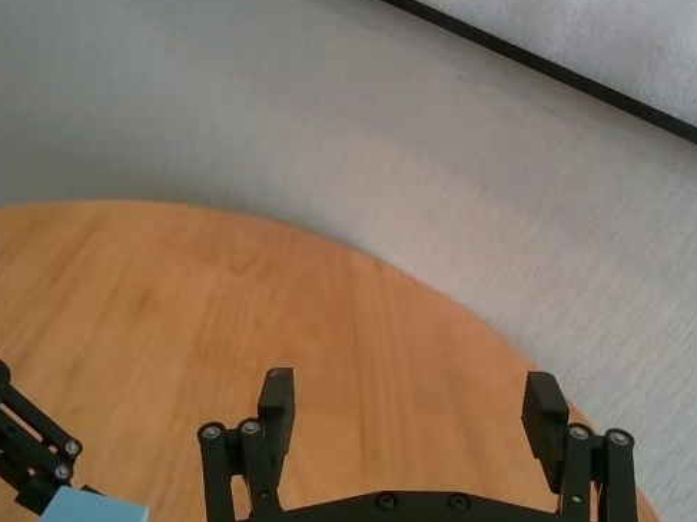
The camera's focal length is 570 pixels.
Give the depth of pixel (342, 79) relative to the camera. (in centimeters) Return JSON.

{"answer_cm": 55.6}

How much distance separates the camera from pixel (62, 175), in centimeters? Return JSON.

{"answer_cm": 77.2}

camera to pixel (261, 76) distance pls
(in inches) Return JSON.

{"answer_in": 23.4}

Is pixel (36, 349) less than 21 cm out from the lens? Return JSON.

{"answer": false}

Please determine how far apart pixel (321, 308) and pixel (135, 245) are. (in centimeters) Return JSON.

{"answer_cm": 16.4}

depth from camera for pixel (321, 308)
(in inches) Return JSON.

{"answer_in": 19.4}

